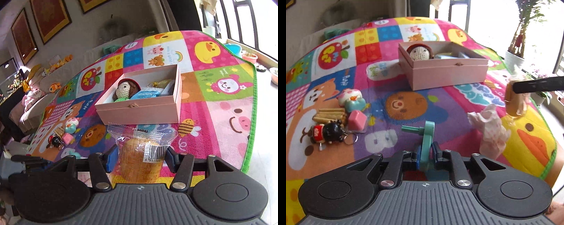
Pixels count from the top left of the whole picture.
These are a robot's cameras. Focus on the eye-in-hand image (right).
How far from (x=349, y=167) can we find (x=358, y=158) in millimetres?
96

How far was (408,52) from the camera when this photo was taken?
303mm

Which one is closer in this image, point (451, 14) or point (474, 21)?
point (474, 21)

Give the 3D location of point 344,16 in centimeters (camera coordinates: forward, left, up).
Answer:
(75.1, 74.0, 89.4)

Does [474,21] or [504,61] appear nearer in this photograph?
[504,61]

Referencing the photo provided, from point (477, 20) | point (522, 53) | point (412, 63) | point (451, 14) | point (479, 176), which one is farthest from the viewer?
point (451, 14)

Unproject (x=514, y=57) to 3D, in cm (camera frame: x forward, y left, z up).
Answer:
(117.1, -107.0, 67.7)

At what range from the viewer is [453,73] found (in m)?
0.272

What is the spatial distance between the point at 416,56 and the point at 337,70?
12.16 inches

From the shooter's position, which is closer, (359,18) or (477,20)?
(359,18)

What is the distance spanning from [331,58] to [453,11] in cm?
317.2

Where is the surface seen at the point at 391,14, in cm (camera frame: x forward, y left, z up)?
(75.4, 26.1, 77.5)

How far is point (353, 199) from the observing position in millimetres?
43

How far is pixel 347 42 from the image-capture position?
15.46 inches

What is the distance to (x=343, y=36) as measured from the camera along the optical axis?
40.0 centimetres

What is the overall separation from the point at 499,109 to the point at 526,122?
2.82 inches

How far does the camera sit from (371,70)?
1.158 feet

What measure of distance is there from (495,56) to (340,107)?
64.0 centimetres

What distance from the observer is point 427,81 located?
264 mm

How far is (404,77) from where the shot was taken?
0.319 meters

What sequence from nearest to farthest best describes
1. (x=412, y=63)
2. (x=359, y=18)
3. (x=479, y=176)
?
(x=479, y=176) < (x=412, y=63) < (x=359, y=18)

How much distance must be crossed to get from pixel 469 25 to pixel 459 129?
2.883 meters

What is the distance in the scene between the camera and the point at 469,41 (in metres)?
0.578
